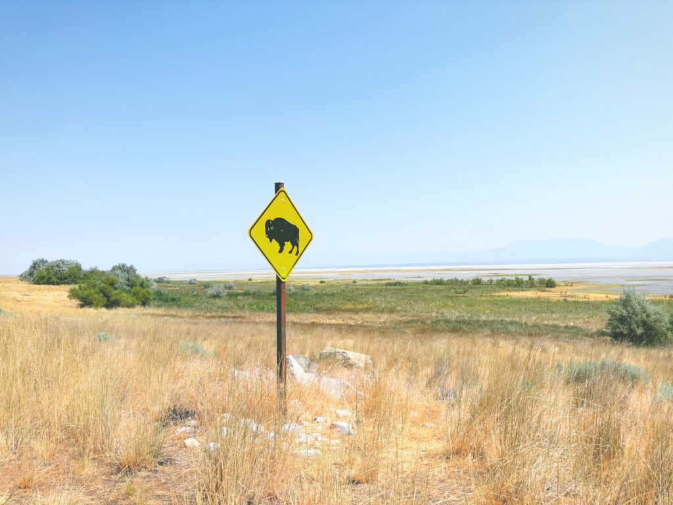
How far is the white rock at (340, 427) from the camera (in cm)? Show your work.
Opposite edges: (330, 425), (353, 429)
Actual span ≈ 27.6 cm
Apparent span = sqrt((353 - 330)^2 + (429 - 425)^2) = 23 px
Focal length ≈ 410 px
Distance from the camera = focal length * actual span / apparent span = 410 * 27.6 / 23 = 492.0 cm
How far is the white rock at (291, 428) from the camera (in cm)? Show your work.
Opposite edges: (281, 427), (301, 429)
Actual span ≈ 20.3 cm
Apparent span = sqrt((301 - 281)^2 + (429 - 427)^2) = 20 px
Distance from the camera = focal length * actual span / apparent span = 410 * 20.3 / 20 = 416.1 cm
